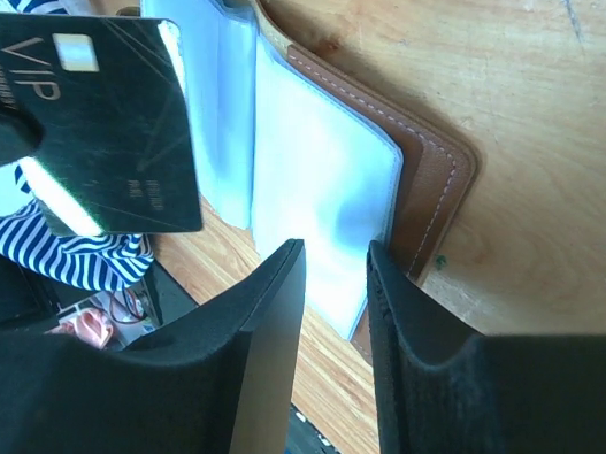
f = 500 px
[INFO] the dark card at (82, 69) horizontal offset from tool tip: left by 70mm
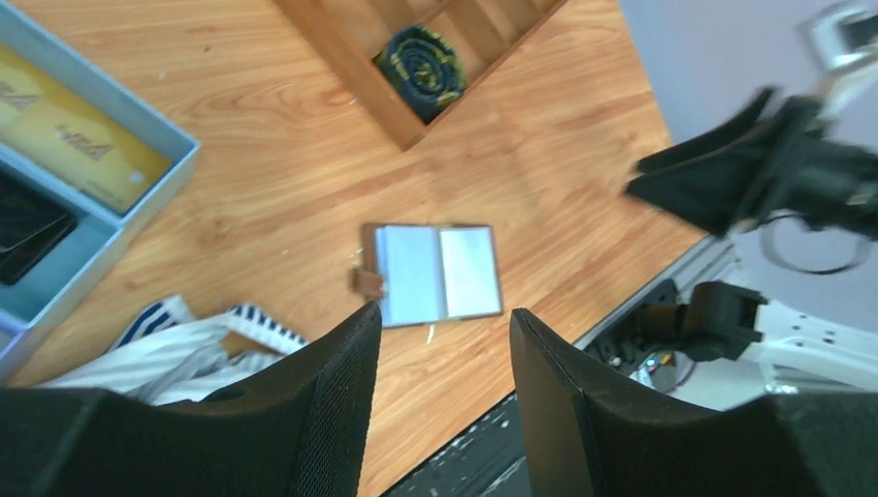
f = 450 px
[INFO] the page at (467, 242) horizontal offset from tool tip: right by 18mm
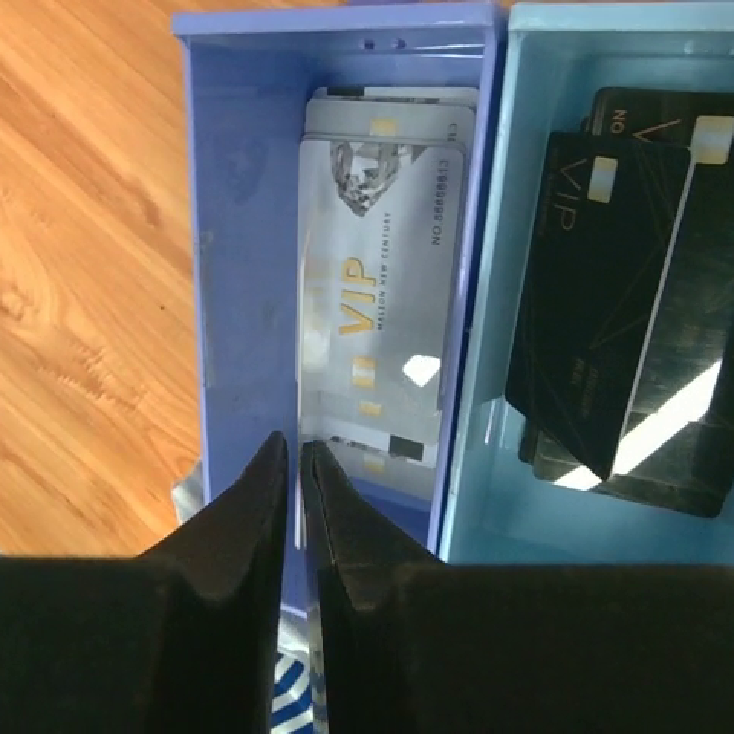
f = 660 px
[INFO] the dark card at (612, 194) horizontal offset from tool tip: right by 80mm
